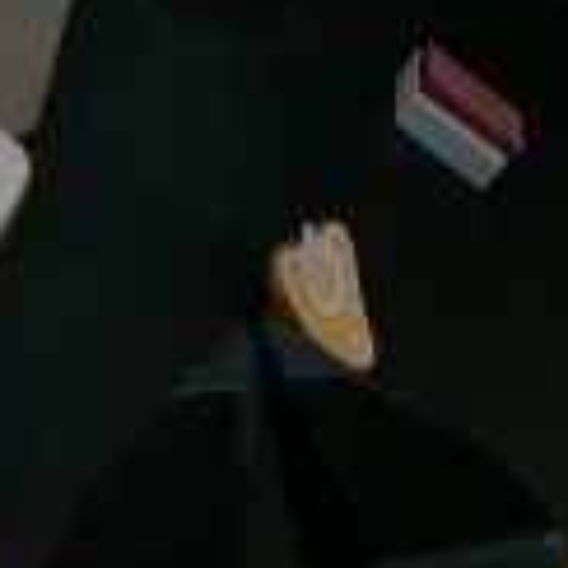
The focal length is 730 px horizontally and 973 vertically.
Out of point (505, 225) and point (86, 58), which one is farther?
point (505, 225)

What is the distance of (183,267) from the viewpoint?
329 mm

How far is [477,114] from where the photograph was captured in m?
0.43

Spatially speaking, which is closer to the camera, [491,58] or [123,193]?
[123,193]

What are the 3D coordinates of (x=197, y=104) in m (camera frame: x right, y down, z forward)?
(-0.044, -0.069, 0.369)

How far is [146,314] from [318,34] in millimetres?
190

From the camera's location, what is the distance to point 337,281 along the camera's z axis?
33.6cm

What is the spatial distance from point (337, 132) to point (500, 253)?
0.372 ft

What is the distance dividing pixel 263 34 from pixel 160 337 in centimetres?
16.4

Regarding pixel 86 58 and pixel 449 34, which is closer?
pixel 86 58

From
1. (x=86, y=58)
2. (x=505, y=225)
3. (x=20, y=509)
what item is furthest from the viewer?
(x=505, y=225)

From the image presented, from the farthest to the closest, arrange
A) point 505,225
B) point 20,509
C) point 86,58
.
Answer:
1. point 505,225
2. point 86,58
3. point 20,509

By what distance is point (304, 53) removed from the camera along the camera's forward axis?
1.382 feet

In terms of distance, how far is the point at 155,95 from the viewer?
35.9 cm

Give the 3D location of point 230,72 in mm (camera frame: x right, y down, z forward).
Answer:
(-29, -86, 389)

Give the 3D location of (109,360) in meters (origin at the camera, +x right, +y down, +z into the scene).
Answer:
(-0.071, 0.023, 0.297)

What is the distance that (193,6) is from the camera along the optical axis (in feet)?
1.29

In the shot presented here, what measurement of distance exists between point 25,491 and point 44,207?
0.305 feet

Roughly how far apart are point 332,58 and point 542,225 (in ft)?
0.51

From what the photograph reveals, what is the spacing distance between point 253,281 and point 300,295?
31mm

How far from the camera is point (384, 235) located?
15.64 inches

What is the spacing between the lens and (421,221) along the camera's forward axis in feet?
1.36

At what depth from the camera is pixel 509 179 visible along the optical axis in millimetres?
469
